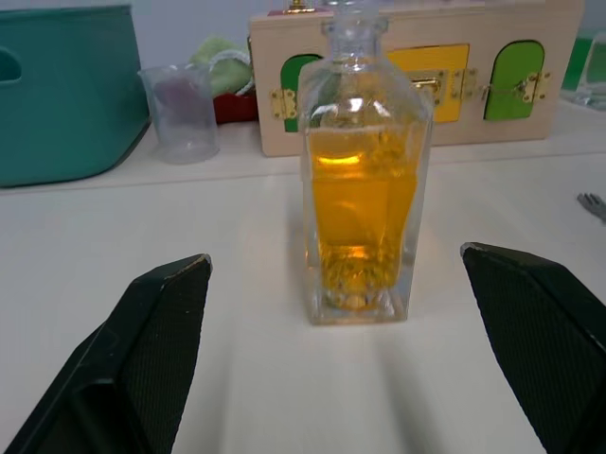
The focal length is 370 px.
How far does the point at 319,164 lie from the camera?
0.520ft

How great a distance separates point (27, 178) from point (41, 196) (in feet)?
0.07

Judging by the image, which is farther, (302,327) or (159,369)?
(302,327)

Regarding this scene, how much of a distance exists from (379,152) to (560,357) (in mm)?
106

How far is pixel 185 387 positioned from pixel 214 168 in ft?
1.09

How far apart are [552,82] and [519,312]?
379 millimetres

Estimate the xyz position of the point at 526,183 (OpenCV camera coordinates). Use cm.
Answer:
(19.1, -3.8, 31.4)

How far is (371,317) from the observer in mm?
199

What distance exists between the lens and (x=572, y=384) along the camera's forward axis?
0.06m

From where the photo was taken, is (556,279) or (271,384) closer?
(556,279)

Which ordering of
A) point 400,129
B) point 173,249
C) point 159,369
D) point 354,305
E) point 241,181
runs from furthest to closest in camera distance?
point 241,181 > point 173,249 > point 354,305 > point 400,129 > point 159,369

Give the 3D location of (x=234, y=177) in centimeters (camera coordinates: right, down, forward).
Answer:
(-6.7, -5.0, 36.9)

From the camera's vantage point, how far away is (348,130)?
0.15m

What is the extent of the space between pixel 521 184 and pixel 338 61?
0.23 m

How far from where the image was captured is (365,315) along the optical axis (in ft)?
0.65

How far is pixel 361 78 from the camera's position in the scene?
0.16 meters

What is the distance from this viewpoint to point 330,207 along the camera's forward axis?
0.17 metres

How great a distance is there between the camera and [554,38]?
338 mm

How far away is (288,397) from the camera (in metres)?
0.16

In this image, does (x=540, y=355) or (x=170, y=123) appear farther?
(x=170, y=123)

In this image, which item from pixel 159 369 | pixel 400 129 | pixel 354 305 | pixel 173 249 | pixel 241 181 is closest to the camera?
pixel 159 369

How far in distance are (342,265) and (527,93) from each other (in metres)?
0.31

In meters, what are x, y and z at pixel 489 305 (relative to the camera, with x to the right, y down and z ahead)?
(0.044, 0.018, 0.088)
